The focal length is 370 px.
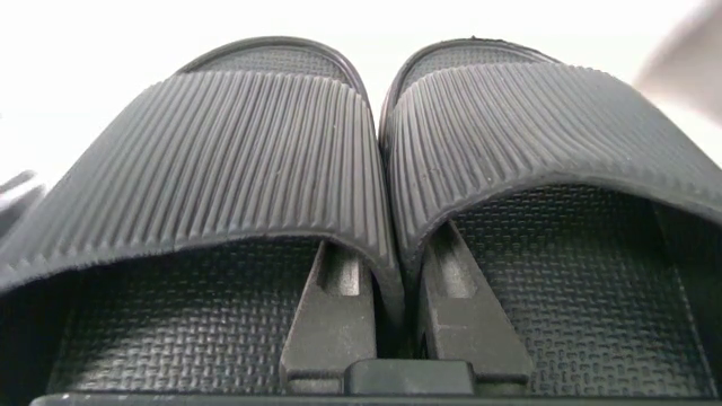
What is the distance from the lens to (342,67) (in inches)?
5.21

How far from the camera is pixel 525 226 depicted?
105mm

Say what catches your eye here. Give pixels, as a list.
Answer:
- black slippers [271,147]

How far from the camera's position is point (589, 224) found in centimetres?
10.6
